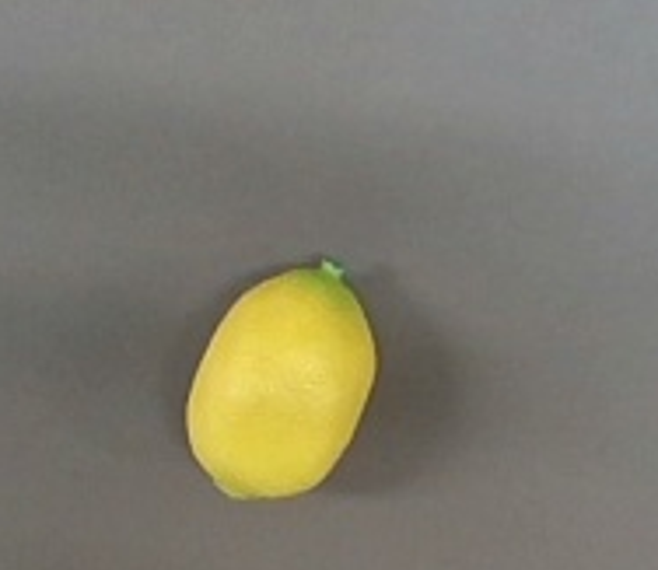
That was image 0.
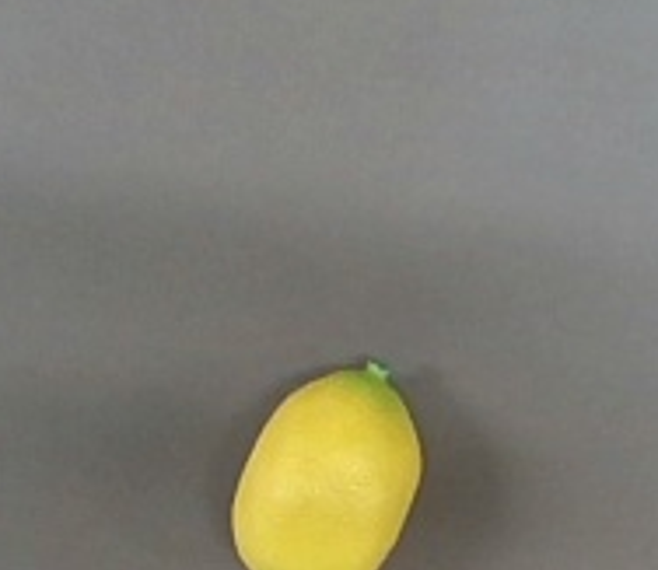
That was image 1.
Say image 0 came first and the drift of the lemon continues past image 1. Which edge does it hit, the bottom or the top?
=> the bottom
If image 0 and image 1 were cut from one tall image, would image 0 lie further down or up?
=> down
